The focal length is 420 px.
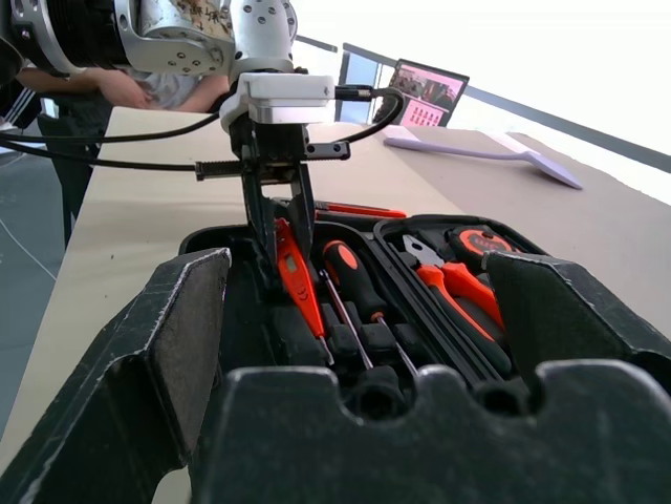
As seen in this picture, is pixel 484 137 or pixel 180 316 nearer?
pixel 180 316

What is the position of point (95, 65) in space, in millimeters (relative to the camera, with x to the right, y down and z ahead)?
(-162, -125, 283)

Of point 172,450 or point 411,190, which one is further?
point 411,190

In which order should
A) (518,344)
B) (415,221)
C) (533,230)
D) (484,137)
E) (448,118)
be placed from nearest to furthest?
(518,344), (415,221), (533,230), (484,137), (448,118)

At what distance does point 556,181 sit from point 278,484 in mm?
713

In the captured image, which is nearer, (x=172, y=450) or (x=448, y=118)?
(x=172, y=450)

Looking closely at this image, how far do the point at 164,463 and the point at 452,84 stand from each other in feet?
3.452

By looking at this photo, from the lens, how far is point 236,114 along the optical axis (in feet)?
0.859

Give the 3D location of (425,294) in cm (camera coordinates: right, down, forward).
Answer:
(6.3, 3.1, 28.2)

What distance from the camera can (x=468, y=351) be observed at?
0.789 feet

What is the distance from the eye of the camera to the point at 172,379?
63 millimetres

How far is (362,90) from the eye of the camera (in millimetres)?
273

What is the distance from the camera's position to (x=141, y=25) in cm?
26.6

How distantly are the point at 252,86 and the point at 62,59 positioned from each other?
153 millimetres

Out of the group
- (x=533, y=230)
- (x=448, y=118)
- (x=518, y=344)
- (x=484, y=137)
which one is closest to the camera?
(x=518, y=344)

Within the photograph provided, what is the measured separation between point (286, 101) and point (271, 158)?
0.048 meters

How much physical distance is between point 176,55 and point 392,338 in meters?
0.232

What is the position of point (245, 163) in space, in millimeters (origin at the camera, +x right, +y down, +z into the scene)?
(-55, -55, 268)

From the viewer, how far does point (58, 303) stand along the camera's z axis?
10.18 inches

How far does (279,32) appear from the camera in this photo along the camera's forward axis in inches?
10.98

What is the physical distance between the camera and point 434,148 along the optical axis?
65.4 cm

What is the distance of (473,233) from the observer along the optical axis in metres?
0.376

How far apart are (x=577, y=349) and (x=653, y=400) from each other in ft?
0.069
